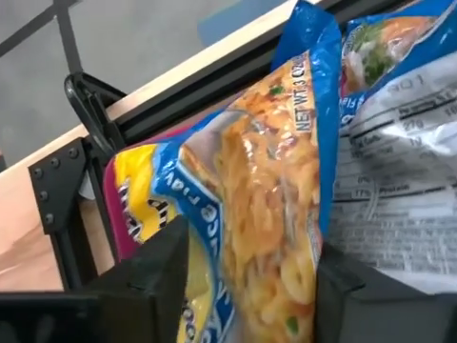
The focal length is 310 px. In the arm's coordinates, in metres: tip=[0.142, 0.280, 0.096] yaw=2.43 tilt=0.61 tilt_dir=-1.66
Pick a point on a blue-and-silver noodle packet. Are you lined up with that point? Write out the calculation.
Blue-and-silver noodle packet: at (263, 191)
Spot straight below the gripper: (228, 228)
Offset right in the picture ~ 0.019 m
Offset up in the picture ~ 0.011 m
Picture right, in the arm's axes = (cos(yaw), sin(yaw)) = (cos(2.43), sin(2.43)) = (-0.757, 0.653)
Picture up, in the arm's axes = (-sin(yaw), cos(yaw)) = (-0.653, -0.757)
Move = offset right * picture right + offset up * picture up = 0.019 * (-0.757, 0.653) + 0.011 * (-0.653, -0.757) = (-0.022, 0.004) m
Goal = tip + move = (0.142, 0.280) + (-0.022, 0.004) = (0.120, 0.284) m
Distance to move = sqrt((-0.022)**2 + 0.004**2) = 0.022 m
Lined up (within 0.02 m)? 0.022 >= 0.02, so no
